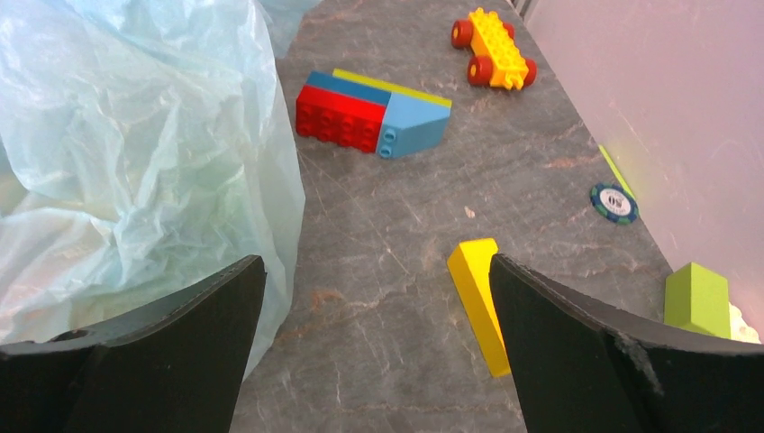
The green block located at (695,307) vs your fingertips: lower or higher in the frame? Lower
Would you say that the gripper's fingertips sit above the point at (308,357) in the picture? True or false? True
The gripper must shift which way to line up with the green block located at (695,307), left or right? Right
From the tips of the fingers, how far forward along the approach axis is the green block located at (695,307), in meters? 0.028 meters
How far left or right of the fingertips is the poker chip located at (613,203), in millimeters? Right: 190 millimeters
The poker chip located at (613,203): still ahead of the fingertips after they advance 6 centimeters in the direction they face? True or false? True
